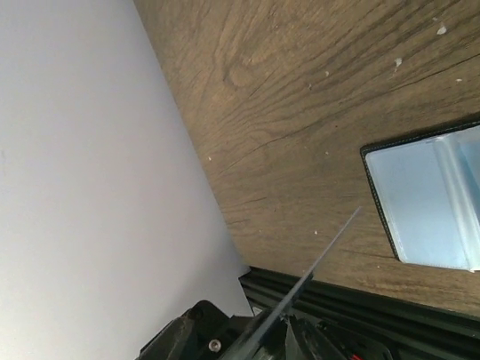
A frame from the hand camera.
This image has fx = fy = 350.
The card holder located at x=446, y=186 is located 20 cm from the end effector's fingertips.
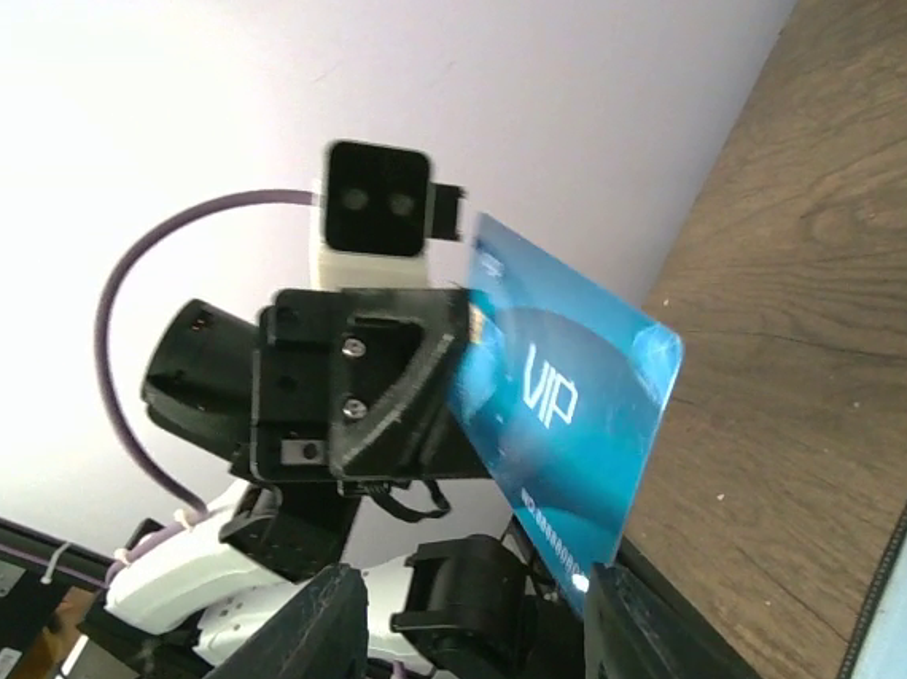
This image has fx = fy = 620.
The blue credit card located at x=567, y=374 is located 4 cm from the end effector's fingertips.
